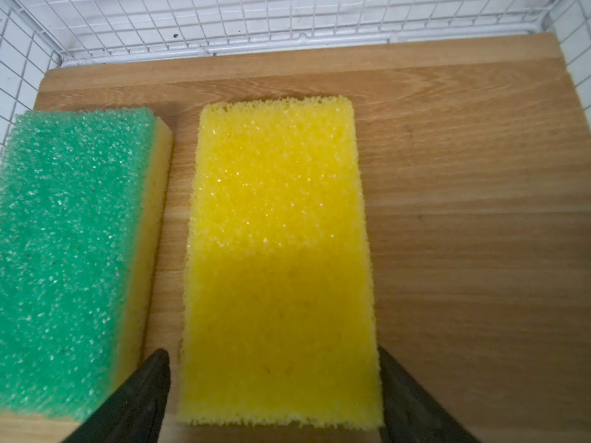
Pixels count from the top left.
Would the green sponge seen at column 43, row 342 have to move rightward in the picture to reach its centre?
Yes.
Suppose the image is cut in two down the middle and only the right piece is saved. Is the part of the bottom board seen at column 496, row 229 in the saved piece?
Yes.
